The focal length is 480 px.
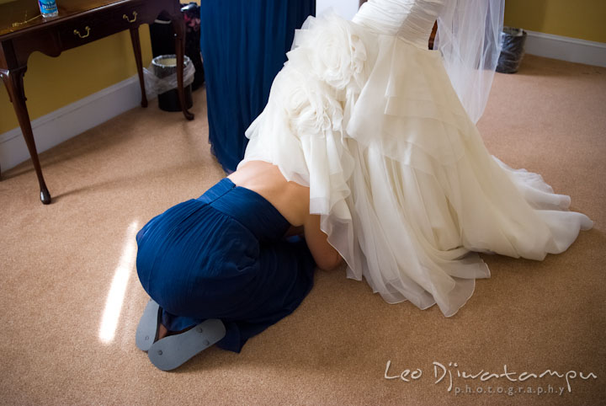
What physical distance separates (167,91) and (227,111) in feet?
2.74

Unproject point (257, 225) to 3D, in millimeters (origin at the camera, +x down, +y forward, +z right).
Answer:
(75, 1627, -154)

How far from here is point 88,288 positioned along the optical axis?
6.16ft

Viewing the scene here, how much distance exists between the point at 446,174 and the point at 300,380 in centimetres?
92

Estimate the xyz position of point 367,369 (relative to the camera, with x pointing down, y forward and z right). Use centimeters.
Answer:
(55, 159, 21)

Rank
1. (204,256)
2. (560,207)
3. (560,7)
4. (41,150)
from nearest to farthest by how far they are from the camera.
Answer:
(204,256) < (560,207) < (41,150) < (560,7)

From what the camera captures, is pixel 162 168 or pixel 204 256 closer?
pixel 204 256

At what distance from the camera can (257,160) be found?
181 centimetres

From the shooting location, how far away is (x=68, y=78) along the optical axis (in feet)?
9.08

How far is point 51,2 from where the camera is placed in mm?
2111

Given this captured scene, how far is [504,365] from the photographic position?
161cm

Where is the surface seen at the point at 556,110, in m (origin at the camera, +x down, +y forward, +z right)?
(-0.62, 3.24, 1.70)

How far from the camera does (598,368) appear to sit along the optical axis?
1.59 metres

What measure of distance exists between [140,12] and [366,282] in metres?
1.78

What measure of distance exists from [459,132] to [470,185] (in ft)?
0.70

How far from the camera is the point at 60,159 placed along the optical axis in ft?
8.73

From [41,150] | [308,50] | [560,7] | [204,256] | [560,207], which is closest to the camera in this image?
[204,256]

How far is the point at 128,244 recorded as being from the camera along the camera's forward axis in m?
2.09

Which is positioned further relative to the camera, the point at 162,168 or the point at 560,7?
the point at 560,7

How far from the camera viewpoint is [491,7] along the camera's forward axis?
1.94 metres

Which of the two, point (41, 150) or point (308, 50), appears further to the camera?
point (41, 150)

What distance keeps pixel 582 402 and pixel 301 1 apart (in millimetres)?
1850

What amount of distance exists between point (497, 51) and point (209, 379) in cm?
174
